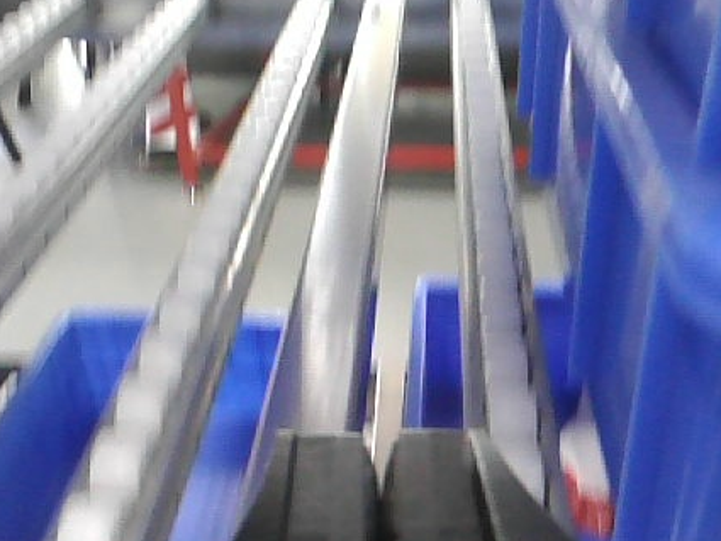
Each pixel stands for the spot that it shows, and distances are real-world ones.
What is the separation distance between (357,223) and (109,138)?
281 mm

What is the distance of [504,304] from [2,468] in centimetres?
69.6

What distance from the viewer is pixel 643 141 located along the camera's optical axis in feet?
0.74

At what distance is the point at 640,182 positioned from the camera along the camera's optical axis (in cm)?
22.2

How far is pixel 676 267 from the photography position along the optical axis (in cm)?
18.9

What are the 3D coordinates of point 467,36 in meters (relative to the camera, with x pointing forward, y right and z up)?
(0.800, 0.102, 0.224)

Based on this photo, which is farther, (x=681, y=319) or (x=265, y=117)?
(x=265, y=117)

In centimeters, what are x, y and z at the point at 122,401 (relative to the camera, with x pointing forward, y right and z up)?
(39.7, -11.1, -6.1)

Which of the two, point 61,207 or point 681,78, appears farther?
point 61,207

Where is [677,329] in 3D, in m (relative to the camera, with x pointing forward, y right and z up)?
(0.238, 0.090, -0.017)

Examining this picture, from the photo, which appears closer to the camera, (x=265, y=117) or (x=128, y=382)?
(x=128, y=382)

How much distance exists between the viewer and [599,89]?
0.29m

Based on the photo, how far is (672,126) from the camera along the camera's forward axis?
0.23m

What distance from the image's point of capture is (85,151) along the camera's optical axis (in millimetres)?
645

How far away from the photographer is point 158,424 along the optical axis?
39.1 centimetres

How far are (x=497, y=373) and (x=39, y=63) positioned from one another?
66.5cm

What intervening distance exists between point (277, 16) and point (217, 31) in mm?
74

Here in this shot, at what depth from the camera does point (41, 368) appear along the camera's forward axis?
40.31 inches

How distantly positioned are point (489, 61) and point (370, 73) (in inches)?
5.05

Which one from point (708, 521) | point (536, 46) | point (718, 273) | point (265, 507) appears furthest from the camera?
point (536, 46)

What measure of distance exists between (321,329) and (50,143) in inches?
12.98

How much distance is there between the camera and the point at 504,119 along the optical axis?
652 mm

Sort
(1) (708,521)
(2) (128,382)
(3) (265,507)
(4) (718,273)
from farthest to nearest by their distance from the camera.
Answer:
(2) (128,382) → (1) (708,521) → (4) (718,273) → (3) (265,507)
